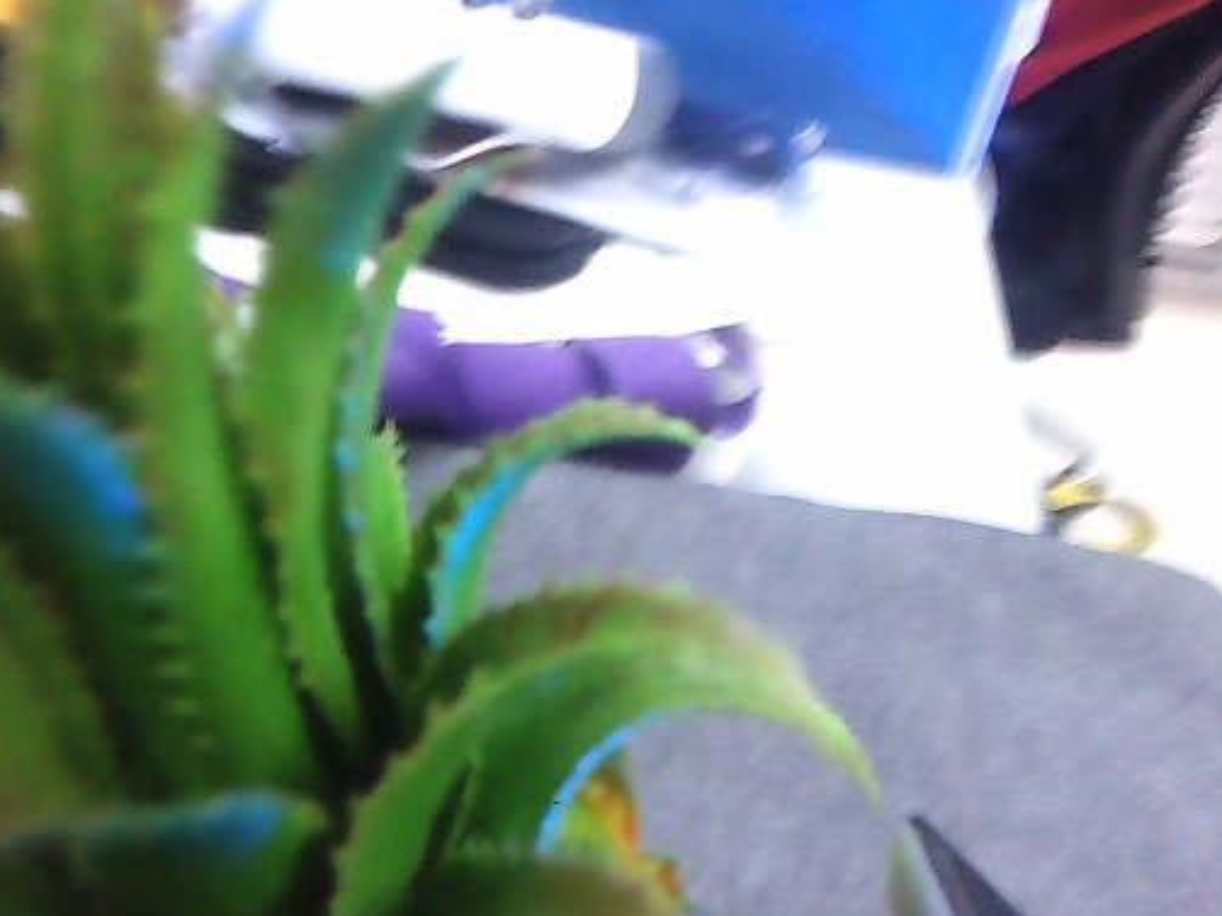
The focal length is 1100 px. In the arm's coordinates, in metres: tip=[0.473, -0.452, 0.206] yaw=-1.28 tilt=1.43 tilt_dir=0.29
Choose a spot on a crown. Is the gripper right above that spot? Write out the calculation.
Crown: at (266, 608)
Going straight down, the gripper lands at: (466, 831)
Gap right in the picture: about -0.014 m
Gap up in the picture: about 0.002 m
Picture right, in the arm's axes = (cos(yaw), sin(yaw)) = (cos(-1.28), sin(-1.28)) = (0.287, -0.958)
Picture up, in the arm's axes = (-sin(yaw), cos(yaw)) = (0.958, 0.287)
Move = gap right * picture right + gap up * picture up = -0.014 * (0.287, -0.958) + 0.002 * (0.958, 0.287) = (-0.002, 0.014) m
Target = tip + move = (0.473, -0.452) + (-0.002, 0.014) = (0.471, -0.438) m
Length of the move = sqrt((-0.002)^2 + 0.014^2) = 0.014 m
Lined up (within 0.02 m)? 0.014 < 0.02, so yes
